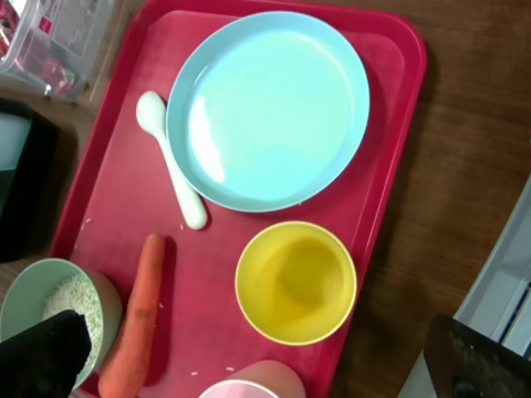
How broad is the light blue bowl seen at (268, 115)? Use millimetres. A rough figure will do. Just the number. 184
What's nearer the camera in this picture, the red tray seen at (122, 205) or the yellow cup seen at (294, 280)? yellow cup
